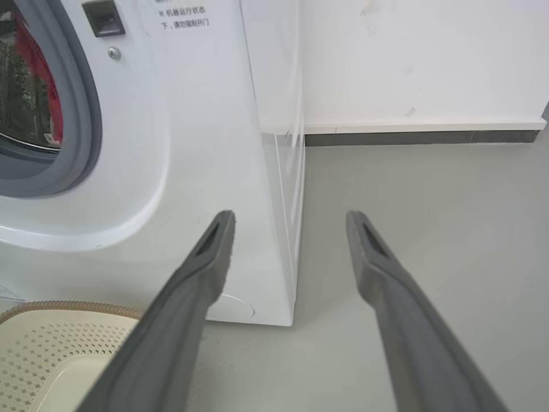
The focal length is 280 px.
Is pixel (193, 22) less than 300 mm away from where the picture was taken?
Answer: Yes
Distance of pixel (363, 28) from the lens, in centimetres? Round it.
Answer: 65 cm
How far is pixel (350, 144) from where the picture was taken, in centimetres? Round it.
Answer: 88 cm
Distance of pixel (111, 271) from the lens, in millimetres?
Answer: 404 mm
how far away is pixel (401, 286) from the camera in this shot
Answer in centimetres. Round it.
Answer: 7 cm
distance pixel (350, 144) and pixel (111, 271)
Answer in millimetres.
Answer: 736 mm
